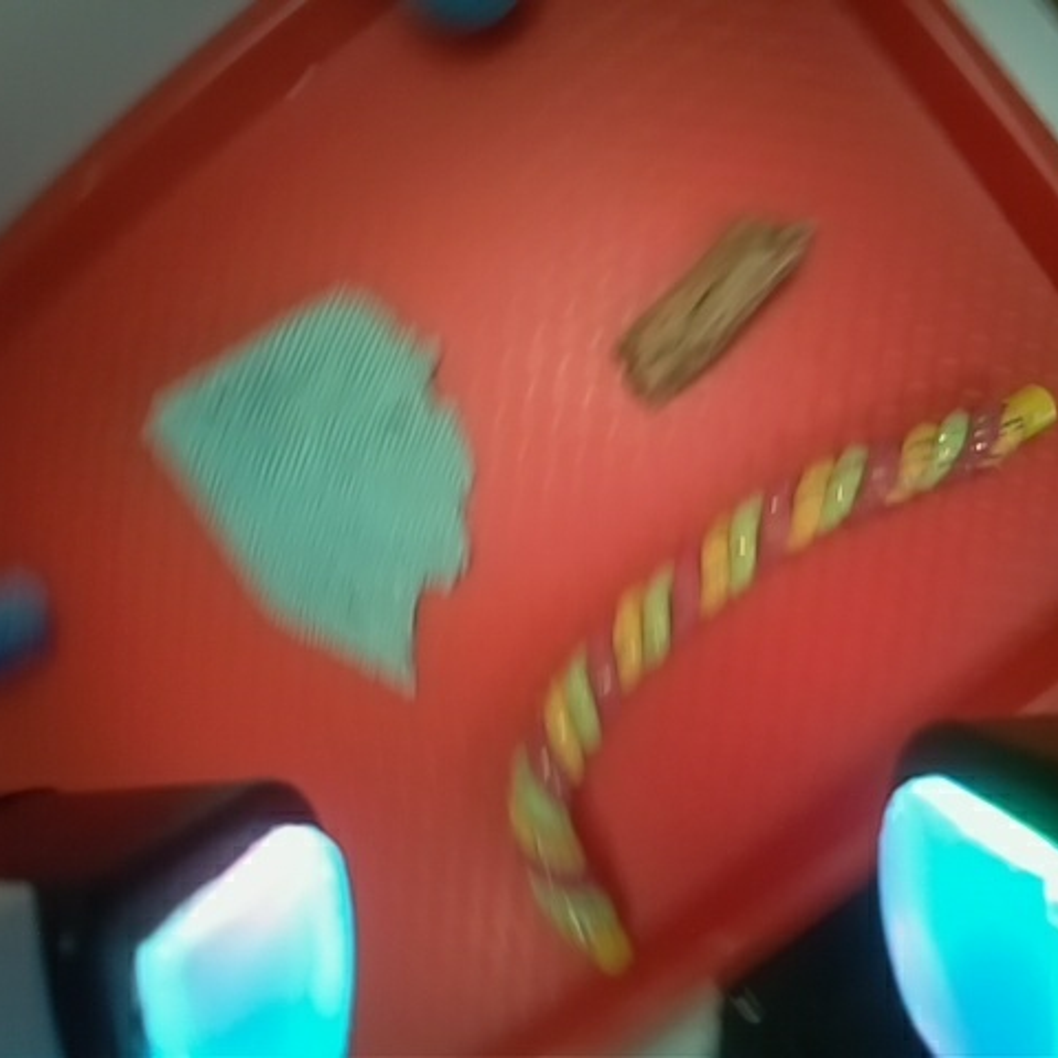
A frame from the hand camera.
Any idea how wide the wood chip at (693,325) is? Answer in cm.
about 2.1 centimetres
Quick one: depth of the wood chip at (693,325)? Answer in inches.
about 7.8 inches
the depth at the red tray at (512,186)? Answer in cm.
about 20.4 centimetres
